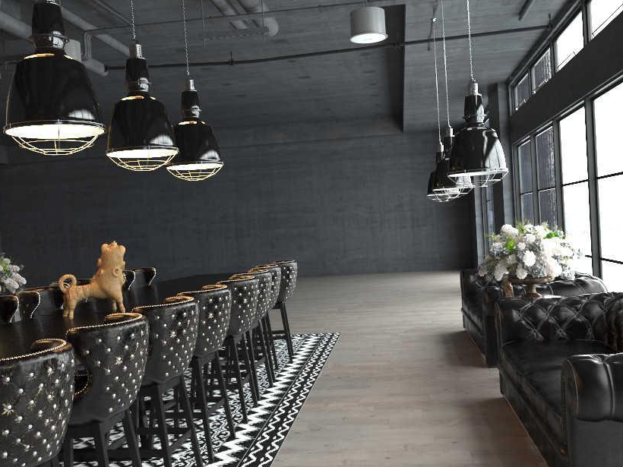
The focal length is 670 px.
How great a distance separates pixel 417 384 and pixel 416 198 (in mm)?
13059

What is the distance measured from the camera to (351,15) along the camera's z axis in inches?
264

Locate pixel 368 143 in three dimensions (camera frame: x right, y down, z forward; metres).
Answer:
(1.58, -2.49, 18.80)

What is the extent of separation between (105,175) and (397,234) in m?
8.69

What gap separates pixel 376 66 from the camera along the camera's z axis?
41.2 feet

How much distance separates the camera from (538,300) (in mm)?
5279

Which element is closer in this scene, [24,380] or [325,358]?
[24,380]

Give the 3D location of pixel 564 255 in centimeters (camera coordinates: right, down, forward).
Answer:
(207, 18, 549)

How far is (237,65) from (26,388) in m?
10.2

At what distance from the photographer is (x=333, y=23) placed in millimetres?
9735

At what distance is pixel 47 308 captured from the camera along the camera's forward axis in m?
5.58

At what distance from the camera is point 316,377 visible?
254 inches

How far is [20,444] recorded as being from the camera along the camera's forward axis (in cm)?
227

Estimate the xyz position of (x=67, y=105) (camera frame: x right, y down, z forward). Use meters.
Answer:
(-1.48, -0.78, 4.12)

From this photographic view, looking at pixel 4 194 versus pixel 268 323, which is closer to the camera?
pixel 268 323

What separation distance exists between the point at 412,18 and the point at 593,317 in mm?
4360

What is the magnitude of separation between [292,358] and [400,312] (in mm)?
3586

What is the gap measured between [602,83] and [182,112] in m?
4.25

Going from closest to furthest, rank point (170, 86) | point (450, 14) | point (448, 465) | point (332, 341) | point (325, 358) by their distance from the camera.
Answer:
point (448, 465) < point (325, 358) < point (450, 14) < point (332, 341) < point (170, 86)

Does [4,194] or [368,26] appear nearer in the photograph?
[368,26]

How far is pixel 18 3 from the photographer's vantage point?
26.5ft

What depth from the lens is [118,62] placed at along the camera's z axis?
1118 cm

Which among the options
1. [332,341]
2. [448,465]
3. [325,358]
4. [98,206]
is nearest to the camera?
[448,465]
